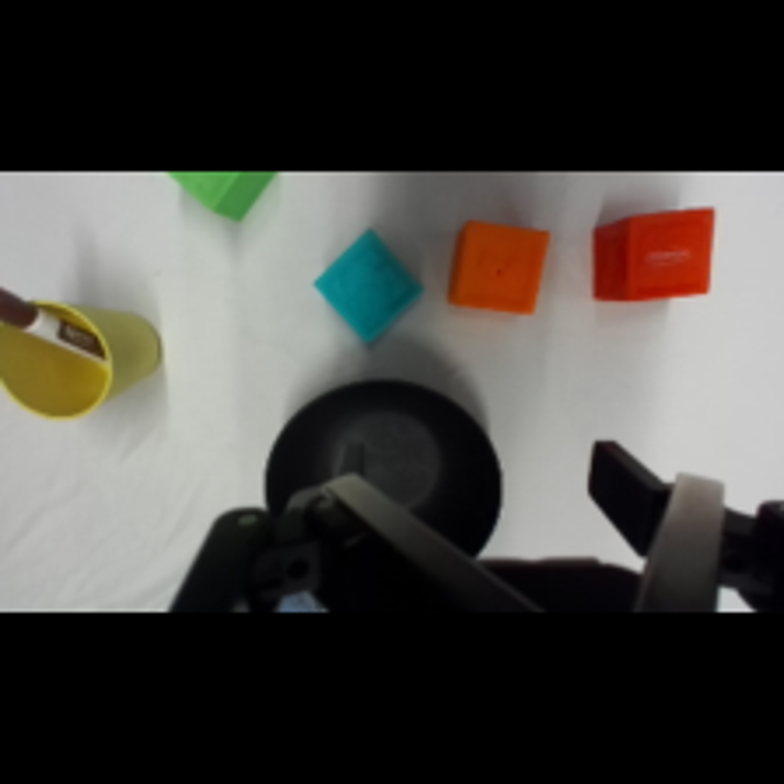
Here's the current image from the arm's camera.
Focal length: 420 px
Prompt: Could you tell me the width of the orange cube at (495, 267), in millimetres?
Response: Approximately 59 mm.

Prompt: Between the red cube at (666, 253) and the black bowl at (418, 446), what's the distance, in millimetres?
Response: They're about 225 mm apart.

